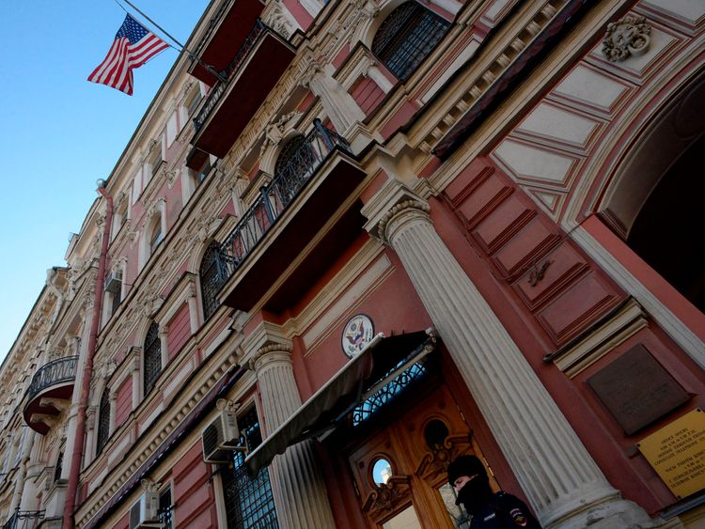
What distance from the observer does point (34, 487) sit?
17.0 meters

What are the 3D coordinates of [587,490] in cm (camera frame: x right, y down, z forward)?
(183, 177, 378)

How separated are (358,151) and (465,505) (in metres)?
5.40

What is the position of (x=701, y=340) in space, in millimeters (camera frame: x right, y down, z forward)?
(2793, 609, 3865)

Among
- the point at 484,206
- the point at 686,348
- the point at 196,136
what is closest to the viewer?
the point at 686,348

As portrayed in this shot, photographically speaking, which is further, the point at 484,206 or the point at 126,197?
the point at 126,197

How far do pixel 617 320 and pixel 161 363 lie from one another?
36.1 ft

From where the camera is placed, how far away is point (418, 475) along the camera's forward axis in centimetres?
580

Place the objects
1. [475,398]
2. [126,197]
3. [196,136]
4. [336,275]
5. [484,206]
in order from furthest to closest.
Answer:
[126,197], [196,136], [336,275], [484,206], [475,398]

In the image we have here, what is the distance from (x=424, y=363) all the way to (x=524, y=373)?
1371mm

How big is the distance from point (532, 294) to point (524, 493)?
6.36 ft

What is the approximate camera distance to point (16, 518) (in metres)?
15.0

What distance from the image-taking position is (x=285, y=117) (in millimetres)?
11055

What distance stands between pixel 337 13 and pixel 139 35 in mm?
7167

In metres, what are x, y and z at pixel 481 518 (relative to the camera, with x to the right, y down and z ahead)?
(0.94, 1.85, 3.51)

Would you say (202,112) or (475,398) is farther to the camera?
(202,112)

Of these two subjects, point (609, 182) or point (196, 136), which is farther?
point (196, 136)

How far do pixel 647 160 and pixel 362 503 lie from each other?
521cm

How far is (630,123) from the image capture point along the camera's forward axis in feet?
16.3

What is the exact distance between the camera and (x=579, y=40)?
18.5 feet

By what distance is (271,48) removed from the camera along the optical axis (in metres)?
11.1

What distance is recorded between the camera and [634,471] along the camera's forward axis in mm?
3830

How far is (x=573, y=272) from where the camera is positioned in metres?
4.84
